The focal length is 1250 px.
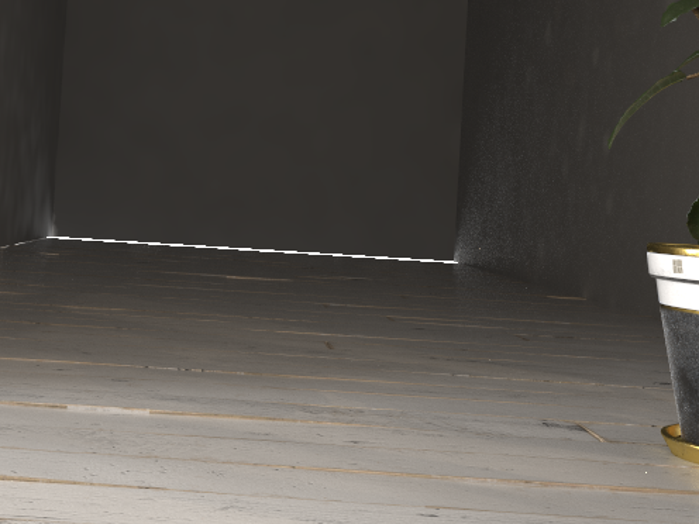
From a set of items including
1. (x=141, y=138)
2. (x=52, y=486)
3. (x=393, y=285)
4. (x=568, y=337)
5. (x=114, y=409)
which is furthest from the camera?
(x=141, y=138)

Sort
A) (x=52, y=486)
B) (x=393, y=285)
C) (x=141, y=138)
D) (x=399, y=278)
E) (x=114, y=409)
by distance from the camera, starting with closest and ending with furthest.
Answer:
(x=52, y=486) < (x=114, y=409) < (x=393, y=285) < (x=399, y=278) < (x=141, y=138)

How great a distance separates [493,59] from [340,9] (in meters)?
1.31

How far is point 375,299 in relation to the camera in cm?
444

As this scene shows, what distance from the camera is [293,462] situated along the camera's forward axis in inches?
62.1

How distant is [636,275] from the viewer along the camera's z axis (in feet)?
15.4

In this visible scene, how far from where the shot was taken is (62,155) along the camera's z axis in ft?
26.3

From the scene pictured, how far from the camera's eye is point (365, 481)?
4.97 feet

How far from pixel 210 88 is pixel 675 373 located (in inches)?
257

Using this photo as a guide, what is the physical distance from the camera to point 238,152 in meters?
8.13

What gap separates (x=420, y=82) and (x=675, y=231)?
4.09m

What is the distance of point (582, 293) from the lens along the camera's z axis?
17.6 ft

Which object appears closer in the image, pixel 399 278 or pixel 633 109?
pixel 633 109

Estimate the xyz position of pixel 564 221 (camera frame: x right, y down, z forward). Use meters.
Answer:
(0.95, -0.19, 5.68)

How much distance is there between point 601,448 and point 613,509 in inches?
14.4

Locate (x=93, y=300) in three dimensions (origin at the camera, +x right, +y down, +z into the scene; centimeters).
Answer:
(-74, 11, 360)

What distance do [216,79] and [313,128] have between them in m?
0.72

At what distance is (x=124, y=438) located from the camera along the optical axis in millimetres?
1637

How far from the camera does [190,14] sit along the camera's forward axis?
8.05 m

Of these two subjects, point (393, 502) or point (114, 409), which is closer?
point (393, 502)

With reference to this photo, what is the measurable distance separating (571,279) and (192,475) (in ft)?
13.9

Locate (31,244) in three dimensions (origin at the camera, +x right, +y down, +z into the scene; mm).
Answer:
(-1751, -92, 6765)

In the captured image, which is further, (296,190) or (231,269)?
(296,190)
